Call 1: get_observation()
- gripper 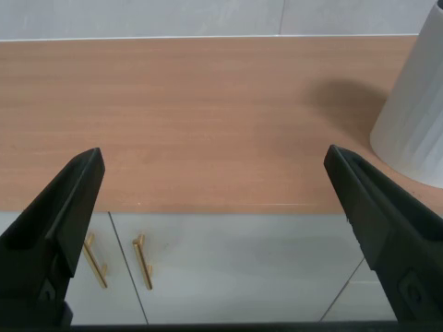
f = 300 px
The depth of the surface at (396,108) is 432 mm.
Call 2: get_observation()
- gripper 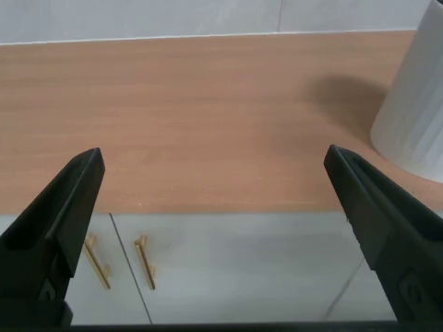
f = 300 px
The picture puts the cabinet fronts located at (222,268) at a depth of 527 mm.
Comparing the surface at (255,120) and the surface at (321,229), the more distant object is the surface at (255,120).
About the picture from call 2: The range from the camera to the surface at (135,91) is 599 mm.
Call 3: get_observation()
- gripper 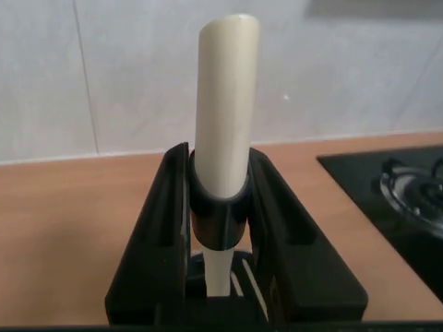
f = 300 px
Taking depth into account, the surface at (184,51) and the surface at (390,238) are 505 mm apart.
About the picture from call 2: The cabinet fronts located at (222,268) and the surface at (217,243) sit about 91 mm from each other.
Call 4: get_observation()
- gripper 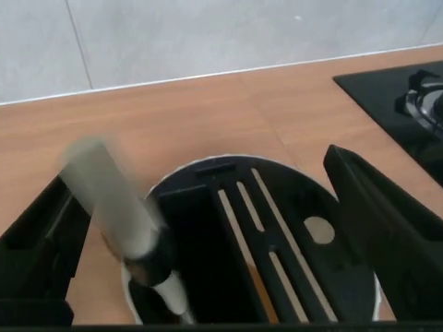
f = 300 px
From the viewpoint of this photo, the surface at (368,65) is 684 mm away.
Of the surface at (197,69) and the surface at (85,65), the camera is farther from the surface at (197,69).
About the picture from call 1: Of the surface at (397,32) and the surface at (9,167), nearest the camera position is the surface at (9,167).
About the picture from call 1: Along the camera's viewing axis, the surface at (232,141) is 491 mm out.
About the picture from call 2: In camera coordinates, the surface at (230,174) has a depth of 433 mm.
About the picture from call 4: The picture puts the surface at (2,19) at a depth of 432 mm.
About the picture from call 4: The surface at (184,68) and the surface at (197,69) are 28 mm apart.
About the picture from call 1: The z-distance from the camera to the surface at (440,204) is 422 mm.
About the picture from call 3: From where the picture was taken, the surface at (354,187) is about 638 mm away.
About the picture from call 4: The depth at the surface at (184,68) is 603 mm.
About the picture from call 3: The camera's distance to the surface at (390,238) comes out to 528 mm.
